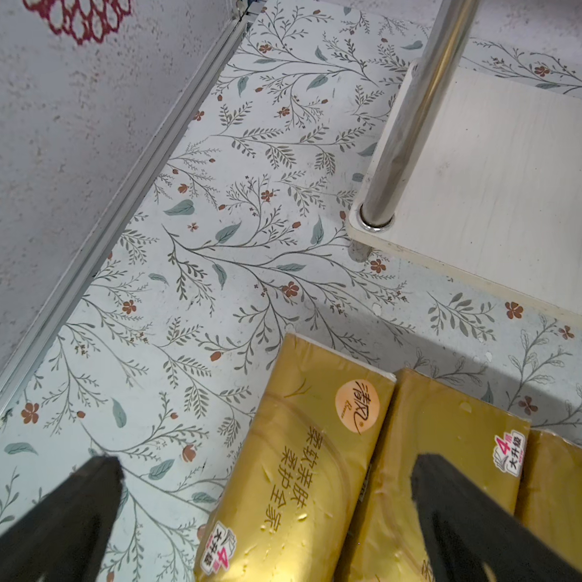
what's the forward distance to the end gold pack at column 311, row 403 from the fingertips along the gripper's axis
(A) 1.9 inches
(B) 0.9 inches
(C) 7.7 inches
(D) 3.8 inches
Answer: D
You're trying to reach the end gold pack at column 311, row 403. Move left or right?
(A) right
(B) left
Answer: A
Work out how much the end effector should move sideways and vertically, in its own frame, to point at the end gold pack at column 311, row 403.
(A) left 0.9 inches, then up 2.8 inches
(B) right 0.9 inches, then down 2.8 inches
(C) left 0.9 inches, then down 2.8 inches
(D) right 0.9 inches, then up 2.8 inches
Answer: B
